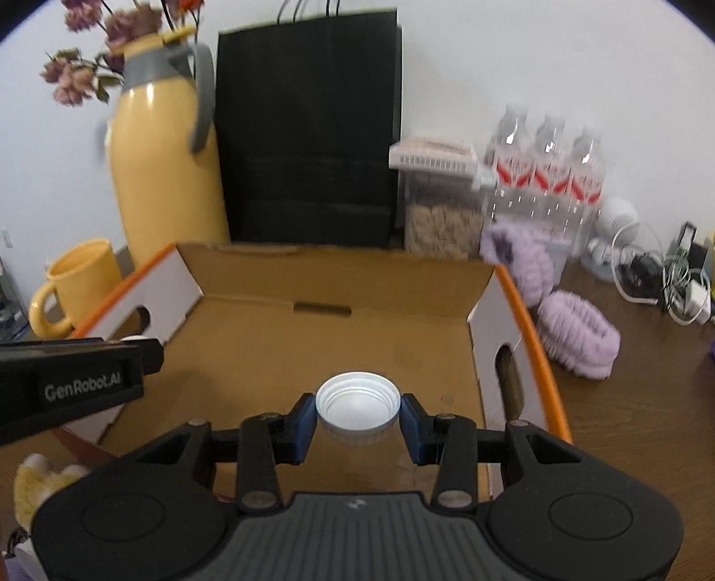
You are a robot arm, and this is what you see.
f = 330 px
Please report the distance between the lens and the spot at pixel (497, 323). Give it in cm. It's about 25.5 centimetres away.
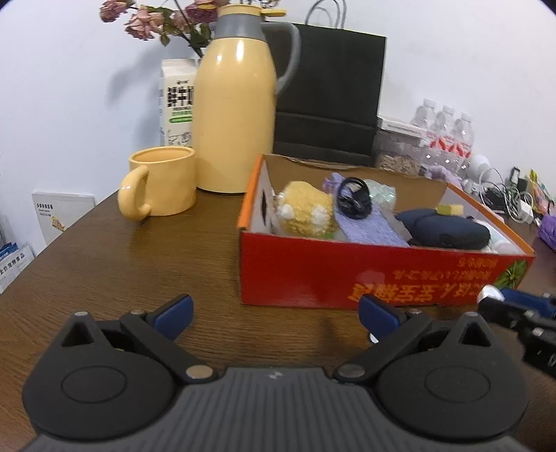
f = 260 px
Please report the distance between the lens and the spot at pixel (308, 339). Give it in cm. It's about 18.1 centimetres away.
